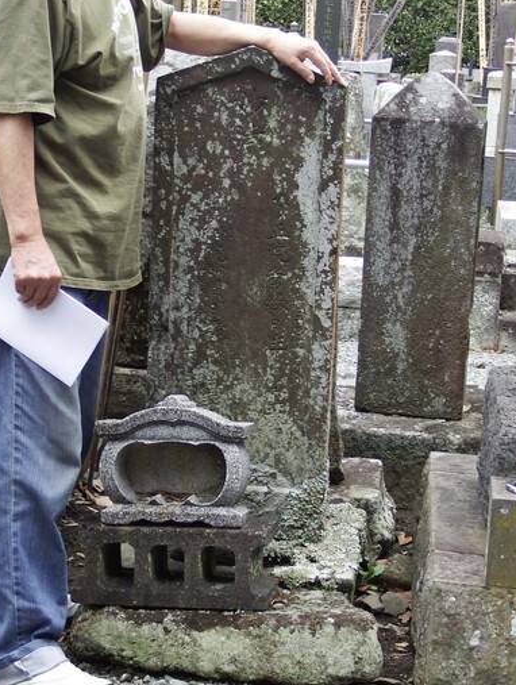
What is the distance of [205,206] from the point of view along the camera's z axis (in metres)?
2.90

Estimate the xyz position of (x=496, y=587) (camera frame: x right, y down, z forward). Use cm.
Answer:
(59, 60, 269)

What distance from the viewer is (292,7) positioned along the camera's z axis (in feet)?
85.4

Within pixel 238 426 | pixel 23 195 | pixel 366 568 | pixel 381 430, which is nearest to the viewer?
pixel 23 195

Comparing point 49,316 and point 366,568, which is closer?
point 49,316

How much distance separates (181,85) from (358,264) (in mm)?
3822

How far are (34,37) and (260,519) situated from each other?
1.36 meters

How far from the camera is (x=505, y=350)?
638 cm

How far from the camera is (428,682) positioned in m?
2.70

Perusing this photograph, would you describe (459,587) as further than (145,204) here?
No

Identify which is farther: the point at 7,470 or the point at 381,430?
the point at 381,430

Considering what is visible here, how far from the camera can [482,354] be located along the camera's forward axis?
20.6 feet

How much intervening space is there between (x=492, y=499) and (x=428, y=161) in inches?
84.1

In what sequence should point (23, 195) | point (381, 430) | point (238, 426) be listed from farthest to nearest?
1. point (381, 430)
2. point (238, 426)
3. point (23, 195)

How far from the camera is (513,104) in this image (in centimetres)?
1160

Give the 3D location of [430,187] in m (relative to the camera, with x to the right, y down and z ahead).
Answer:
(0.72, -0.65, 4.48)

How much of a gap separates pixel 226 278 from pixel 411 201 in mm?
1790

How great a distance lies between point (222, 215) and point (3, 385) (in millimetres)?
787

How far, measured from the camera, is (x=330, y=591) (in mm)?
2913

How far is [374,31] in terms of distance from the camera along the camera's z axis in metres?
20.5

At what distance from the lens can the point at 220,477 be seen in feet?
9.48

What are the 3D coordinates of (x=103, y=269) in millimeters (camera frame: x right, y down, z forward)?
(-361, -171, 2524)

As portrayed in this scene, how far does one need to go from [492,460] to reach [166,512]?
2.94ft
